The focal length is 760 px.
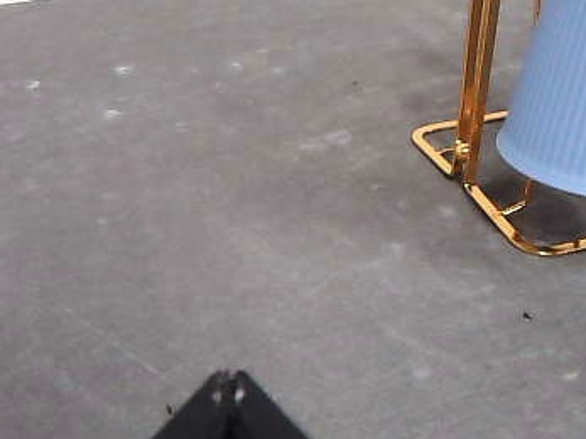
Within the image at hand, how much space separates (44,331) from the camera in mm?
312

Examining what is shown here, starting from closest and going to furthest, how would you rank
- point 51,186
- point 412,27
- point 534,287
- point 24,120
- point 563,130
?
1. point 563,130
2. point 534,287
3. point 51,186
4. point 24,120
5. point 412,27

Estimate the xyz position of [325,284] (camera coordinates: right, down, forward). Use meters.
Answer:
(0.014, 0.028, 0.335)

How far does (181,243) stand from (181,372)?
0.282 feet

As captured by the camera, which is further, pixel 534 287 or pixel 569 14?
pixel 534 287

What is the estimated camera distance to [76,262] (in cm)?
35.1

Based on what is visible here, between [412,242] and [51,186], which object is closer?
[412,242]

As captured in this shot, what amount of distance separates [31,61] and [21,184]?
7.31 inches

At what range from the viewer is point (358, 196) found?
1.294 ft

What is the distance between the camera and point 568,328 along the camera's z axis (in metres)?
0.310

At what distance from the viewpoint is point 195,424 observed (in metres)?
0.107

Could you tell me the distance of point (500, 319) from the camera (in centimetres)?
31.5

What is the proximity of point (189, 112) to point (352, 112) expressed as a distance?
3.97 inches

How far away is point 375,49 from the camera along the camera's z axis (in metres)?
0.558

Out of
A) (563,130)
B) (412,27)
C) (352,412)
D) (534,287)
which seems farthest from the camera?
(412,27)

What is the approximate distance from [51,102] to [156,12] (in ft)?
0.582

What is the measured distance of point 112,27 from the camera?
2.018ft

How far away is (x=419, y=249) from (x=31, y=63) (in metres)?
0.348

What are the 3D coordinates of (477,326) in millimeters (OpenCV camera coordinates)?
(73, 43, 312)

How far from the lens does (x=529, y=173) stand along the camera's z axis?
1.032ft

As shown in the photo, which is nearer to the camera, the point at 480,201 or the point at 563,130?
the point at 563,130

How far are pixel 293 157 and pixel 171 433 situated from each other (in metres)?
0.333

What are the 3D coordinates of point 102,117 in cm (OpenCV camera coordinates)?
(-12.0, -6.5, 47.8)
